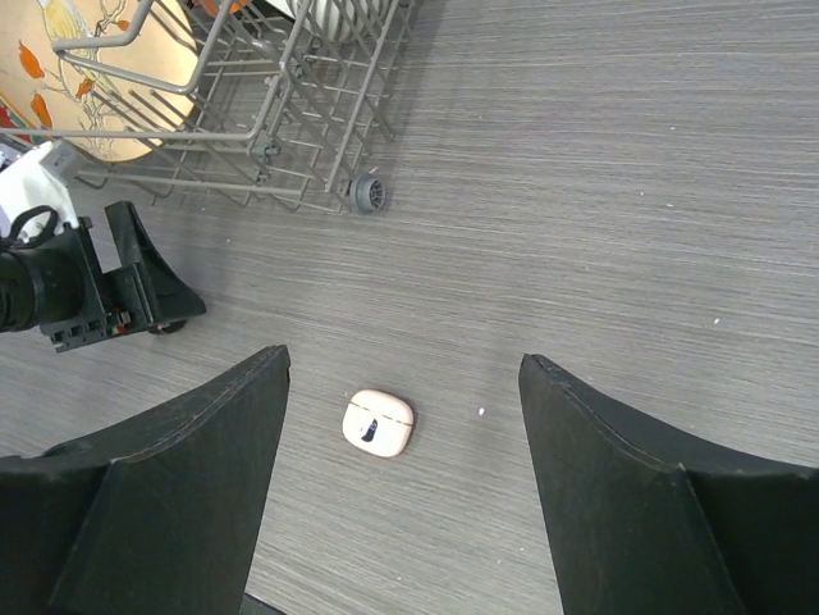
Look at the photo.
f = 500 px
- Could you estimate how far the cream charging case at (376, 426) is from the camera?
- 0.373 m
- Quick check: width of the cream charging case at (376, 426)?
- 0.050 m
